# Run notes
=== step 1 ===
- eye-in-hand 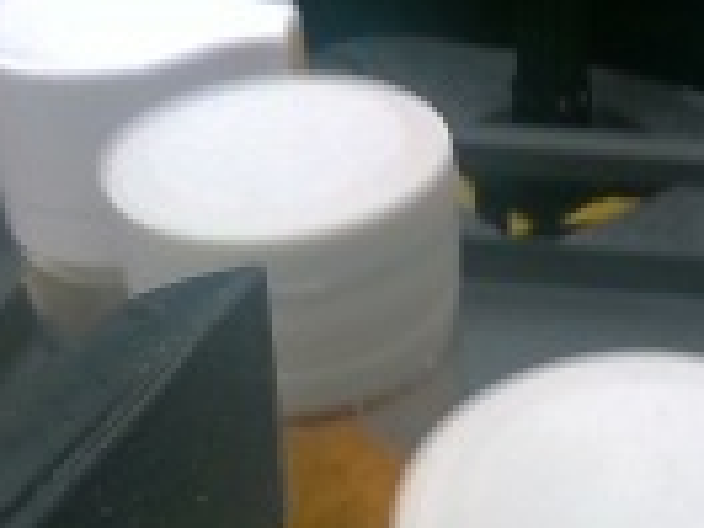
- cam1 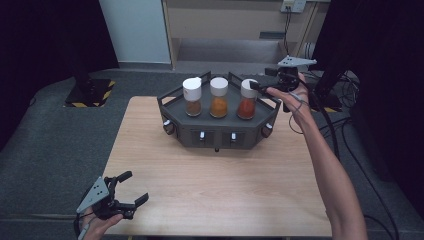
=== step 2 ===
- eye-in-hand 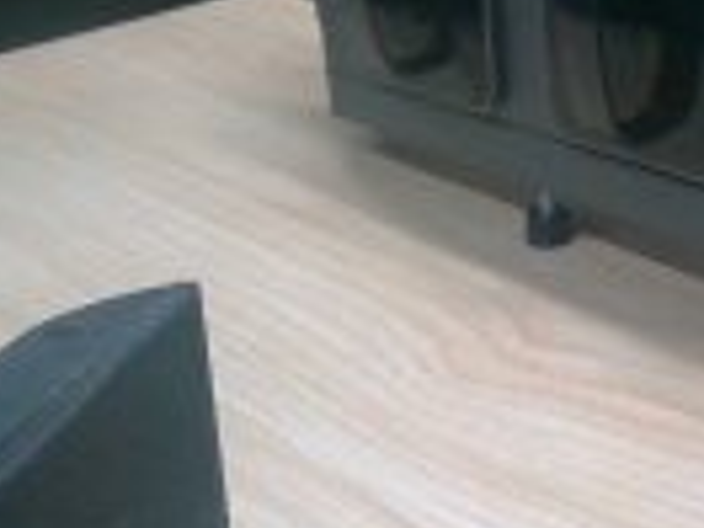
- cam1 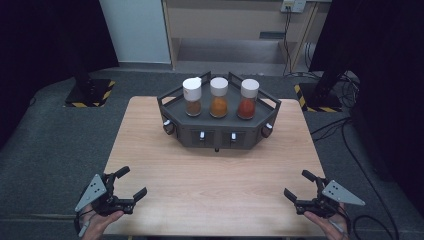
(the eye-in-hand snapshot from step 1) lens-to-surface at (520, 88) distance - 179.1 cm
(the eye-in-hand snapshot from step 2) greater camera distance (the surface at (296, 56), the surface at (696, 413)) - the surface at (296, 56)
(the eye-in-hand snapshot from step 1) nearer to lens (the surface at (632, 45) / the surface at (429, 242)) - the surface at (429, 242)
